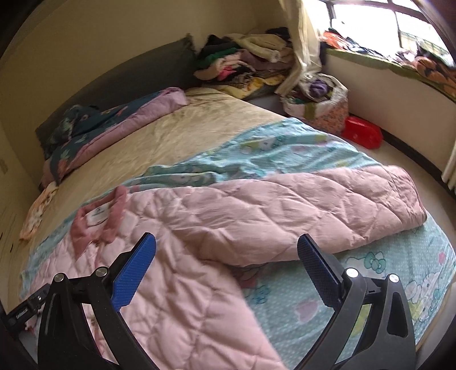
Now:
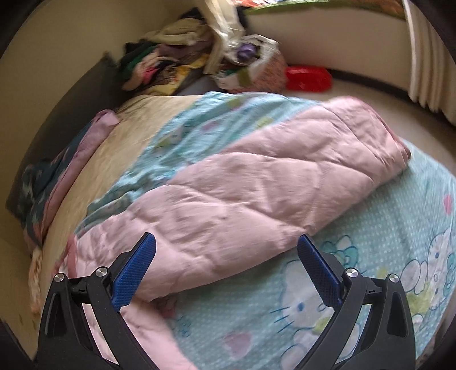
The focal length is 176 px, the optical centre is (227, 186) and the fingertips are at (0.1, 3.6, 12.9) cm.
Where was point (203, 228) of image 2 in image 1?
[305, 220]
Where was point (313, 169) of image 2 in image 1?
[374, 206]
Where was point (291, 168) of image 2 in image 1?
[362, 201]
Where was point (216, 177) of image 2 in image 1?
[314, 190]
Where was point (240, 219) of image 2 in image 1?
[331, 221]
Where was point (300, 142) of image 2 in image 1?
[369, 187]
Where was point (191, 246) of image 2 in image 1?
[296, 230]
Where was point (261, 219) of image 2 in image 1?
[343, 225]
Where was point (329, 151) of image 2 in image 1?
[384, 199]
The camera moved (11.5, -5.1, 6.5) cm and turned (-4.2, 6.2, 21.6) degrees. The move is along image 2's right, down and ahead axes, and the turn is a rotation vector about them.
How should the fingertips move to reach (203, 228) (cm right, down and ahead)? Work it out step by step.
Same point in image 1: (305, 220)
Lens distortion: too large to triangulate
Depth by eye ≈ 17.0 cm
Right of the camera = (x - centre x) · depth / focal length = (203 - 227) · 17.0 / 176 = -2.3 cm
Down from the camera = (y - centre y) · depth / focal length = (228 - 186) · 17.0 / 176 = 4.1 cm
Offset = (right, down, depth) - fingertips = (-2.3, 4.1, 17.0) - (0.1, 3.6, 12.9) = (-2.4, 0.5, 4.1) cm
Would the fingertips close on that exact spot? no
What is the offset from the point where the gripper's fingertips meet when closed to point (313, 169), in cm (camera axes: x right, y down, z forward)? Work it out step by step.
Same point in image 1: (374, 206)
Lens distortion: too large to triangulate
Depth by eye ≈ 16.0 cm
Right of the camera ≈ 8.6 cm
Down from the camera ≈ -1.7 cm
Offset = (right, down, depth) - fingertips = (8.6, -1.7, 16.0) - (0.1, 3.6, 12.9) = (8.5, -5.3, 3.1) cm
Would the fingertips close on that exact spot? no
